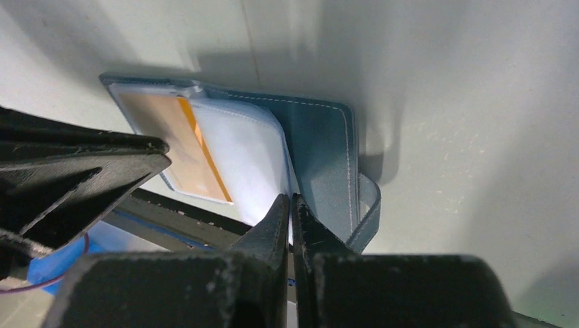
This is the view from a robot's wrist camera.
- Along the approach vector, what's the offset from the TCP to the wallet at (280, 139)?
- 16 millimetres
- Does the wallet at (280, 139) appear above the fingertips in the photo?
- yes
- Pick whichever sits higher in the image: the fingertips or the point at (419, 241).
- the fingertips
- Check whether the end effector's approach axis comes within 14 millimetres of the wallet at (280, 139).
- no
